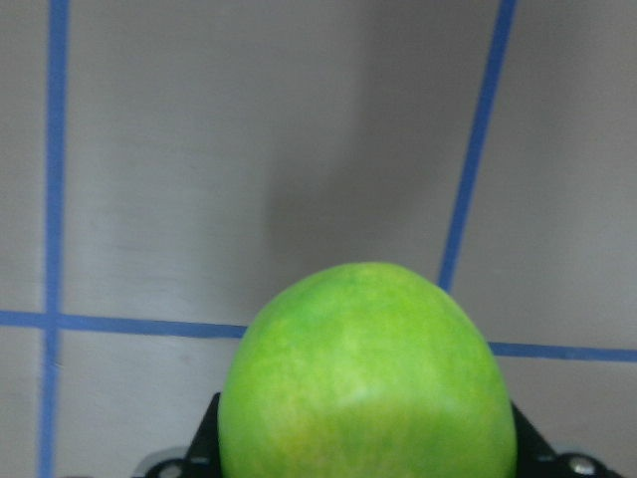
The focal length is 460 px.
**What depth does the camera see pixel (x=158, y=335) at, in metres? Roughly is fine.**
about 0.29 metres

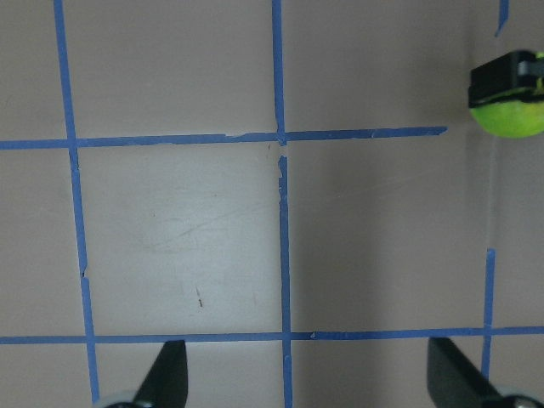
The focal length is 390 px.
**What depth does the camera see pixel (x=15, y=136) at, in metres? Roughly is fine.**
about 0.45 metres

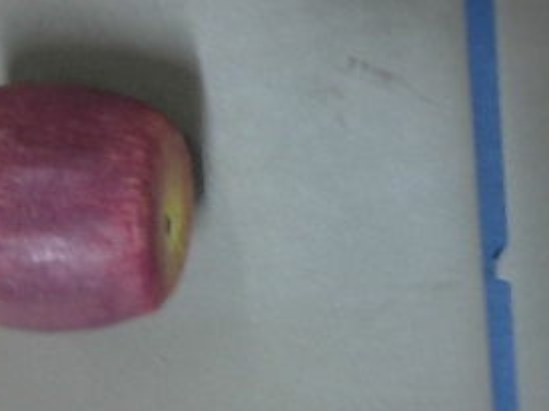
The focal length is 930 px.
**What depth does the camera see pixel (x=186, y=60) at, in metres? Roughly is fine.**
about 0.31 metres

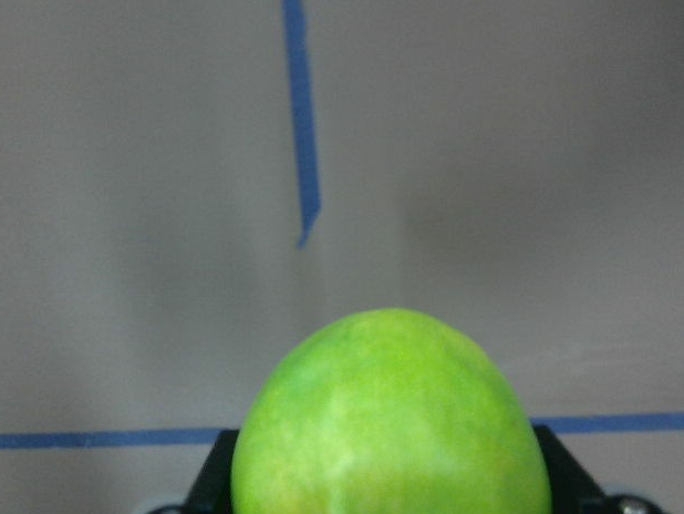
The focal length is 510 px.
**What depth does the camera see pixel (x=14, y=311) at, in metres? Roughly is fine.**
about 0.27 metres

